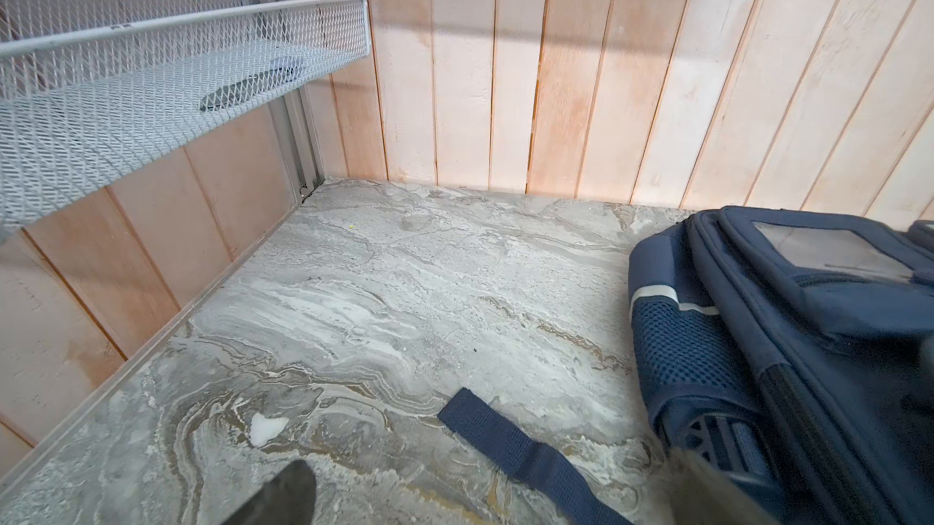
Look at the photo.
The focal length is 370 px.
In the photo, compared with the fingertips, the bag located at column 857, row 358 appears higher.
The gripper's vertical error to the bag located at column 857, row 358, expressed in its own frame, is 2.1 centimeters down.
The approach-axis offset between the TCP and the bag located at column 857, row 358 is 6.6 centimeters.
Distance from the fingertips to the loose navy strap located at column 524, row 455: 12.1 centimeters.
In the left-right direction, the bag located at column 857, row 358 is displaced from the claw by 16.6 centimeters right.
